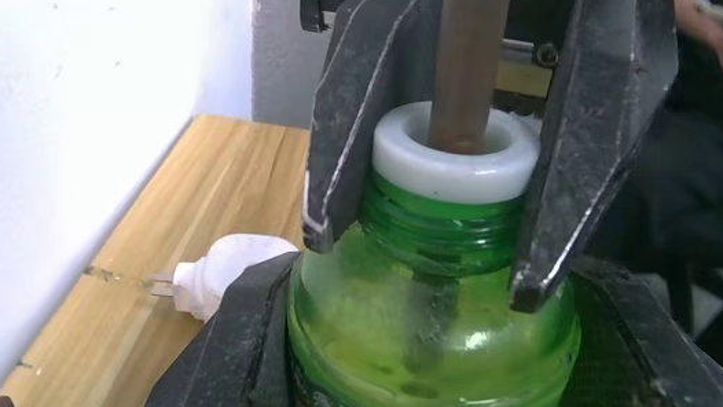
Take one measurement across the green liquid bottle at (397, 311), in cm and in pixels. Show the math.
Physical size ~ 3.8 cm
Edge pixels: (289, 320), (573, 298)
Size in the image = sqrt((573 - 289)**2 + (320 - 298)**2) = 285 px
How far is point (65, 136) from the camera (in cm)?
30.4
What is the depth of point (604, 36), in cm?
7.8
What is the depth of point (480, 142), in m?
0.065
